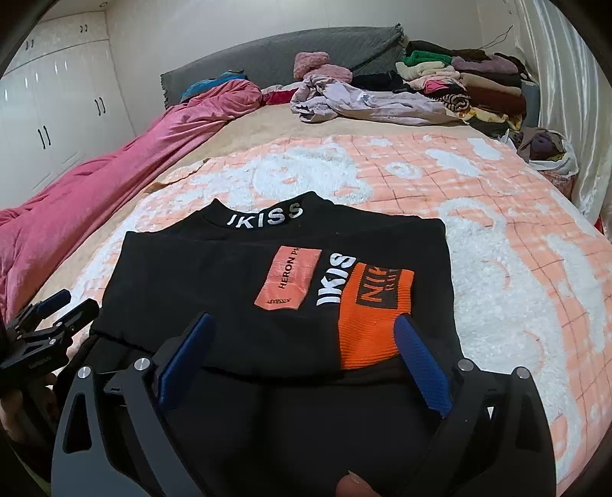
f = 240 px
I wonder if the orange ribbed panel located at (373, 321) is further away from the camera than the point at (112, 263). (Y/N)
N
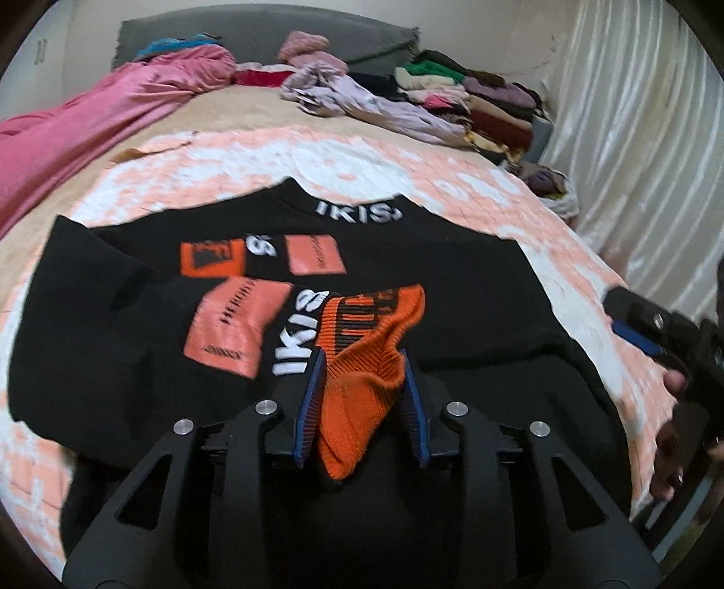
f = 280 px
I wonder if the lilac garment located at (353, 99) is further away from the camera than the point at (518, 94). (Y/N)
N
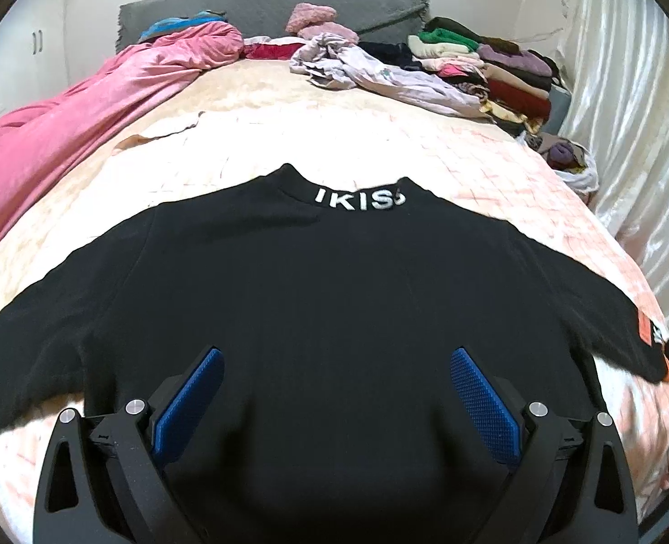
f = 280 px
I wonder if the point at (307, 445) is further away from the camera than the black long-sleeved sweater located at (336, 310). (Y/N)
N
